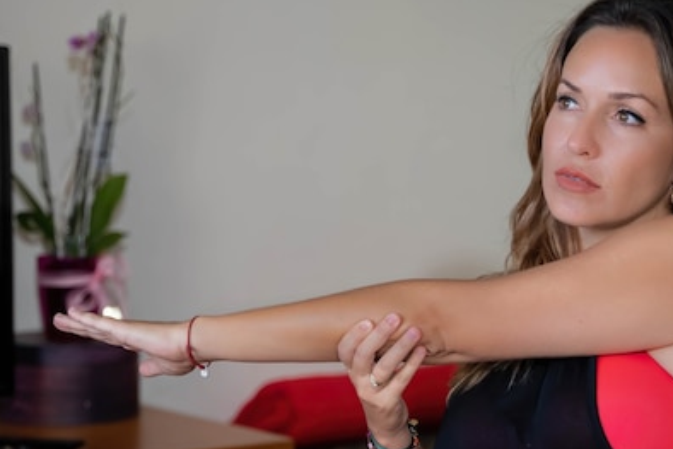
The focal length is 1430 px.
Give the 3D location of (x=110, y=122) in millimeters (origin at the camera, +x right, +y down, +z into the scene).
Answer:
(-454, -205, 2900)

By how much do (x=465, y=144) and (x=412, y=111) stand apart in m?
0.18

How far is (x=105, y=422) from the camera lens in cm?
267

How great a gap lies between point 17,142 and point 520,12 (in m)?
1.39

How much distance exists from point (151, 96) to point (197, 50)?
0.15m

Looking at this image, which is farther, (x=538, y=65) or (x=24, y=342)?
(x=538, y=65)

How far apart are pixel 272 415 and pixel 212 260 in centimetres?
41

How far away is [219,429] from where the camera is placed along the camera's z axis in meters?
2.67

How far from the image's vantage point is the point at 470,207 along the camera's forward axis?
3.61 m

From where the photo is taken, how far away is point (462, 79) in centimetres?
359

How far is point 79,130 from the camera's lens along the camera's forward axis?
302cm

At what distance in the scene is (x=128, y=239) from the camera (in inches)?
122

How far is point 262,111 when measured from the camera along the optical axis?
3.27m

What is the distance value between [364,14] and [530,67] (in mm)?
514

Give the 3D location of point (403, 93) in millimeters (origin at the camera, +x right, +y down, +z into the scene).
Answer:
(164, -319, 3491)

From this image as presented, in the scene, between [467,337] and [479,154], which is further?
[479,154]

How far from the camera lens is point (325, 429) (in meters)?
2.95

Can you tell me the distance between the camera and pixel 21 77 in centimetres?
295

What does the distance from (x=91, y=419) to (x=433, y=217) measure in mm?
1198

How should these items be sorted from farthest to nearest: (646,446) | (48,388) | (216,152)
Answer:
(216,152), (48,388), (646,446)

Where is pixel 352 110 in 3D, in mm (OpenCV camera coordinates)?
(39, -271, 3406)

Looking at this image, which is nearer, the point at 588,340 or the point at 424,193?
the point at 588,340

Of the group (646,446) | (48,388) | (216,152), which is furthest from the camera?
(216,152)
